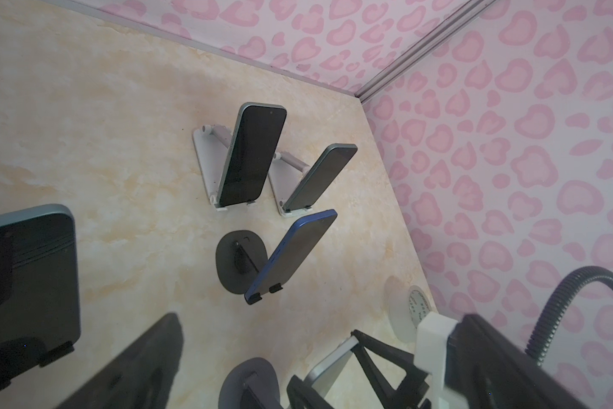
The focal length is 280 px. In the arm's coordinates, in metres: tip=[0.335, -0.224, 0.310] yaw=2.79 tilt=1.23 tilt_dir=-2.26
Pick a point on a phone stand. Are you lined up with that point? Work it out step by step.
Phone stand: at (245, 387)
Spot straight below the gripper: (109, 367)
Gap right in the image ~ 0.148 m
Gap up in the image ~ -0.015 m
Image right, in the arm's axes = (cos(yaw), sin(yaw)) = (cos(2.79), sin(2.79)) = (-0.939, 0.344)
Image up, in the arm's axes = (-sin(yaw), cos(yaw)) = (-0.344, -0.939)
Move = gap right * image right + gap up * image up = 0.148 * (-0.939, 0.344) + (-0.015) * (-0.344, -0.939) = (-0.134, 0.065) m
Target = tip + move = (0.335, -0.224) + (-0.134, 0.065) = (0.201, -0.159) m
Distance to move = sqrt((-0.134)**2 + 0.065**2) = 0.149 m
Lined up (within 0.02 m)? 0.149 >= 0.02, so no
